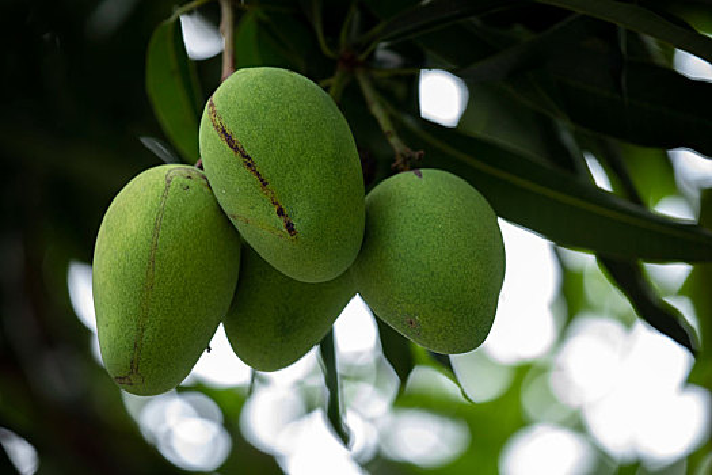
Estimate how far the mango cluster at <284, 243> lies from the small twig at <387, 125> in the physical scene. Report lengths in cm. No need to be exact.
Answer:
They're about 12cm apart.
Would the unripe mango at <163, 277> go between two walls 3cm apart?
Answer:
no
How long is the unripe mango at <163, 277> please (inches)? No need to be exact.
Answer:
4in, roughly.
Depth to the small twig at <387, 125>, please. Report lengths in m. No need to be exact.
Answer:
0.63m.
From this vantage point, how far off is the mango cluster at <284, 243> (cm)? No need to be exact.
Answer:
That's 53cm.
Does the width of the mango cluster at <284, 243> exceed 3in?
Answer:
yes
